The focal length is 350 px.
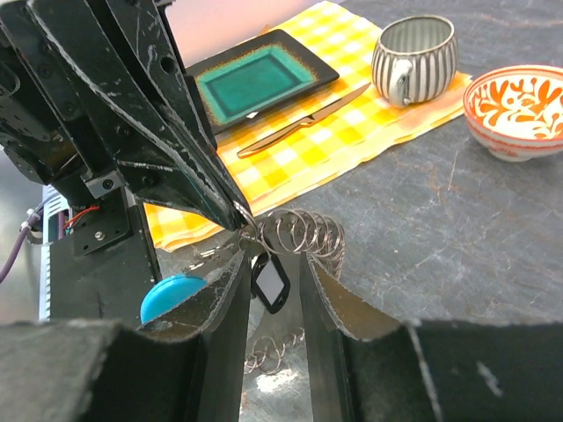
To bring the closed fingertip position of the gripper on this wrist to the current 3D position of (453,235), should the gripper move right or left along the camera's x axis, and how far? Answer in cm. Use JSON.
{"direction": "right", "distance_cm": 16.4}

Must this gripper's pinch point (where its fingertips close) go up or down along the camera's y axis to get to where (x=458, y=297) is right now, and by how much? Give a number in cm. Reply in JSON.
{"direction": "down", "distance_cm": 5.1}

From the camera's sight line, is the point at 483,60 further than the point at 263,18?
No

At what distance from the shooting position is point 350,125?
435 mm

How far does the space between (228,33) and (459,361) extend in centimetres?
77.5

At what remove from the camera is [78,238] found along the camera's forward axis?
1.352 feet

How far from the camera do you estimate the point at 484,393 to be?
3.0 cm

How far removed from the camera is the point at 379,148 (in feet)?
1.318

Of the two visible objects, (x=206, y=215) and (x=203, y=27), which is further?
(x=203, y=27)

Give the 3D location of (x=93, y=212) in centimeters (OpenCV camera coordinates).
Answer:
(-23.6, 0.1, 43.4)

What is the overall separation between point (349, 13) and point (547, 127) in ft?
1.380

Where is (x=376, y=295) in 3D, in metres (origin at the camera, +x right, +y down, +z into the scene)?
(0.084, 0.074, 0.301)

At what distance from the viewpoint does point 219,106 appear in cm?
51.6

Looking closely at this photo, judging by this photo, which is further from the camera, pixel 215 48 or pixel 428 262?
pixel 215 48

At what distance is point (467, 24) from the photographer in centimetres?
53.1

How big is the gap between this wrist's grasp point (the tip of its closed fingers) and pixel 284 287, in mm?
33

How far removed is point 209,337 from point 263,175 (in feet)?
1.179

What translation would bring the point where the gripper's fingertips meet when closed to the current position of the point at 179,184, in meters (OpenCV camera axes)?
(-0.047, -0.034, 0.020)

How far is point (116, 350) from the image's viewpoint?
1.35 inches

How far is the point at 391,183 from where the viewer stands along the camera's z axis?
37.2 cm

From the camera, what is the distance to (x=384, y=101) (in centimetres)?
45.0

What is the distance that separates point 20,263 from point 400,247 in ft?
1.468

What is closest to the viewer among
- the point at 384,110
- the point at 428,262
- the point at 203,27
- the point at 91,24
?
the point at 91,24

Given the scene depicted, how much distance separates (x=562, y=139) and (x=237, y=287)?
0.326 meters

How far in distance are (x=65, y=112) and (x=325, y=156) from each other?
29.3 centimetres

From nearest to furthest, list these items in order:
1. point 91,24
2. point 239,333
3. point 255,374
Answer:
point 239,333
point 91,24
point 255,374

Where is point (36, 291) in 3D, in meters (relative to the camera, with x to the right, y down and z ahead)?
(-0.278, 0.091, 0.389)
